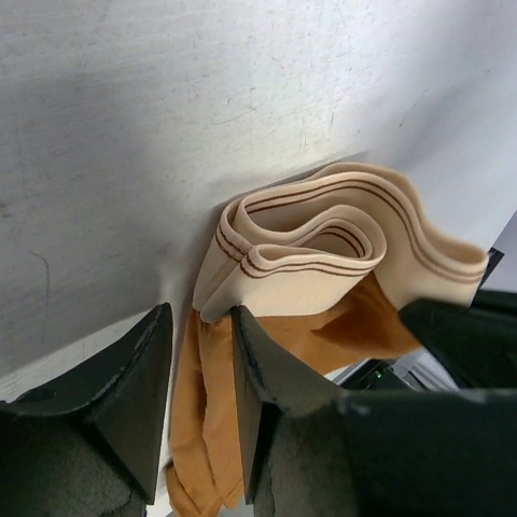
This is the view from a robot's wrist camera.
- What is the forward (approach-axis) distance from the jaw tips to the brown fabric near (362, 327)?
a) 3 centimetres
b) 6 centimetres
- a)
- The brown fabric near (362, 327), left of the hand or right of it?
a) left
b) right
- b)
